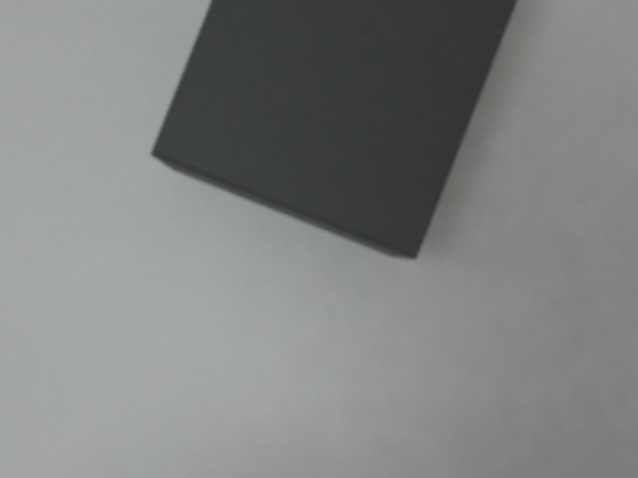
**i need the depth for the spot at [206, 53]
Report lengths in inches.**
4.9in.

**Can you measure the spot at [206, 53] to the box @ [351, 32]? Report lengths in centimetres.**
2.8cm.

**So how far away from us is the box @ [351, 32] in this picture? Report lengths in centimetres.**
12.6cm.

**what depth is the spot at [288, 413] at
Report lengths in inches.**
6.0in.

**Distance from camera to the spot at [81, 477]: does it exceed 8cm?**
Yep.

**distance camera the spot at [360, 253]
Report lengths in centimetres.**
15.5cm.

